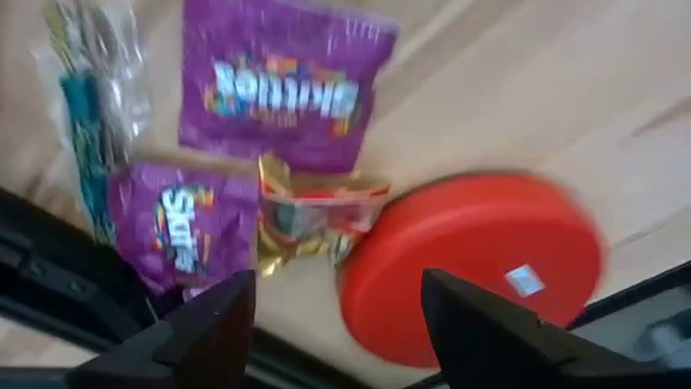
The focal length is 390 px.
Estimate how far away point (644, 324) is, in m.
0.26
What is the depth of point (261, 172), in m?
0.18
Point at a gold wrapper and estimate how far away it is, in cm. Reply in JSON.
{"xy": [312, 217], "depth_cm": 17.7}
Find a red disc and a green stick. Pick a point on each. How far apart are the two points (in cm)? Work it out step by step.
Red disc: pixel (468, 265), depth ≈ 19.5 cm
Green stick: pixel (83, 121), depth ≈ 16.2 cm
Difference in the image plane ≈ 18.6 cm
Depth difference = 19.5 − 16.2 = 3.3 cm
Distance = √(difference in the image plane² + depth difference²) = √(18.6² + 3.3²) = 18.9 cm
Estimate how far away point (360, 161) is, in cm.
18.4
